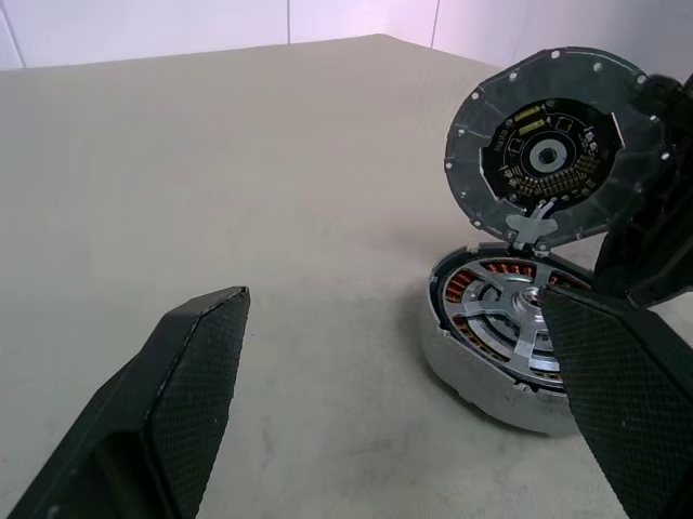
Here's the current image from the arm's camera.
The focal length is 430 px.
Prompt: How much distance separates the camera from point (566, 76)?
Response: 15.5cm

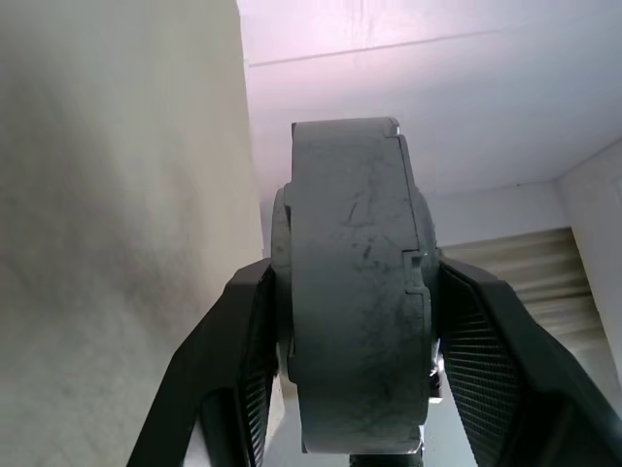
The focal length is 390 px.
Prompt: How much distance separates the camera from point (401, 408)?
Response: 8.3cm

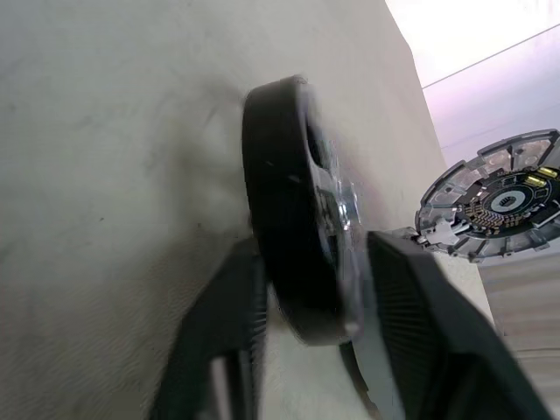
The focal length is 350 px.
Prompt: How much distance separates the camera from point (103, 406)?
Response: 6.7cm

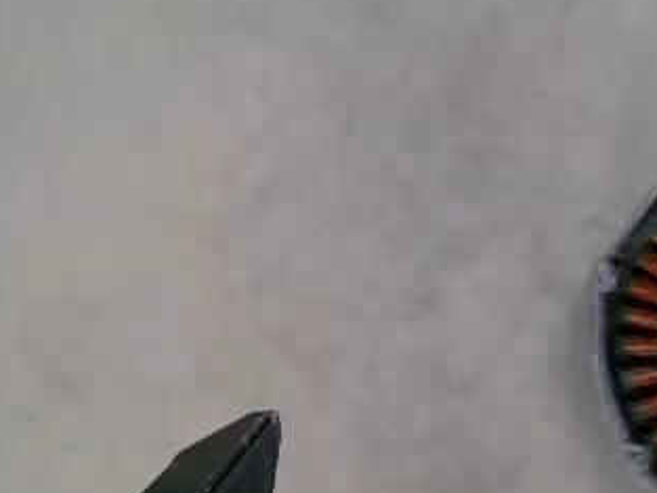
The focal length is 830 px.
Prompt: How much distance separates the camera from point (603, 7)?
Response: 20.7cm

